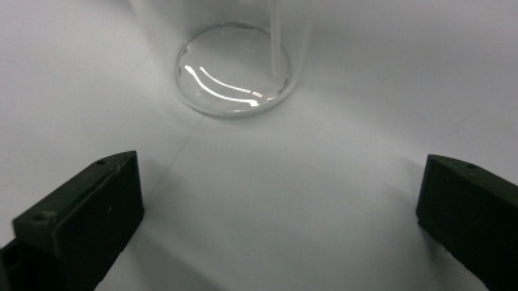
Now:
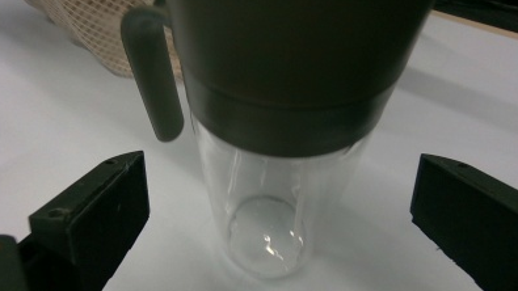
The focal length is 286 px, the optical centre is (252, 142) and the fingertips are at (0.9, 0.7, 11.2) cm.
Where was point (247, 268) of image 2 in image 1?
[206, 109]
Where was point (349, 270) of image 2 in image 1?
[350, 100]
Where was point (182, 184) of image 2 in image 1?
[106, 19]
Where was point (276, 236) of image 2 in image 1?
[246, 69]
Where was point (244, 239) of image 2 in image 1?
[200, 76]
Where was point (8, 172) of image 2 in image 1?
out of view
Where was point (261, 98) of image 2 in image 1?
out of view
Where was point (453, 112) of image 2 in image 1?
out of view
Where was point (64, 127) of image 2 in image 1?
out of view
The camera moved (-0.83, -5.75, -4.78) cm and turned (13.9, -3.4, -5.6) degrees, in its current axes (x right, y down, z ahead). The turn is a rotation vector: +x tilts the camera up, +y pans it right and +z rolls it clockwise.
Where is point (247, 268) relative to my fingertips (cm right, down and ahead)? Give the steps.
Match in image 1: (206, 109)
Lens distortion: small
Corrected for the turn = (206, 109) rotated by (-13.9, 3.4, 5.6) degrees = (223, 175)
Shift in y = 175 - 268 = -93 px
Pixels from centre = 175 - 142 = 33 px
Depth = (focal length × move down - pixels from centre × move ahead) / shift = (286 × (-5.75) - 33 × (-4.78)) / (-93) = (-1644.5 - (-157.74)) / (-93) = -1486.76 / (-93) = 16.0 cm
Right of the camera = (x - centre x) × depth / focal length = (247 - 252) × 16.0 / 286 = -0.3 cm
Down from the camera = (y - centre y) × depth / focal length = (268 - 142) × 16.0 / 286 = 7.0 cm
From the fingertips = (right, down, depth) - fingertips = (-0.3, 7.0, 16.0) - (0.9, 0.7, 11.2) = (-1.2, 6.3, 4.8) cm
Between the fingers? no
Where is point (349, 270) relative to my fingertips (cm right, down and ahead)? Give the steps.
Match in image 1: (350, 100)
Lens distortion: small
Corrected for the turn = (350, 100) rotated by (-13.9, 3.4, 5.6) degrees = (370, 180)
Shift in y = 180 - 270 = -90 px
Pixels from centre = 180 - 142 = 38 px
Depth = (focal length × move down - pixels from centre × move ahead) / shift = (286 × (-5.75) - 38 × (-4.78)) / (-90) = (-1644.5 - (-181.64)) / (-90) = -1462.86 / (-90) = 16.3 cm
Right of the camera = (x - centre x) × depth / focal length = (349 - 252) × 16.3 / 286 = 5.5 cm
Down from the camera = (y - centre y) × depth / focal length = (270 - 142) × 16.3 / 286 = 7.3 cm
From the fingertips = (right, down, depth) - fingertips = (5.5, 7.3, 16.3) - (0.9, 0.7, 11.2) = (4.6, 6.6, 5.1) cm
Between the fingers? no
